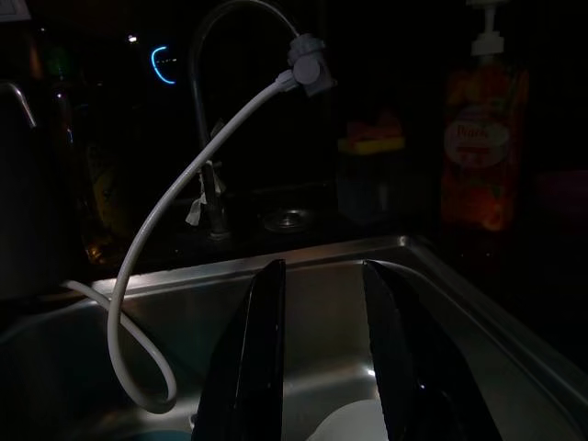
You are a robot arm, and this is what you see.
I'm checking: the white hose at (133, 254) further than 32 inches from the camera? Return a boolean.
False

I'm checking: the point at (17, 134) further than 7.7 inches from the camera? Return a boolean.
True

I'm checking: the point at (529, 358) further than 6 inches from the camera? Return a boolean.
True

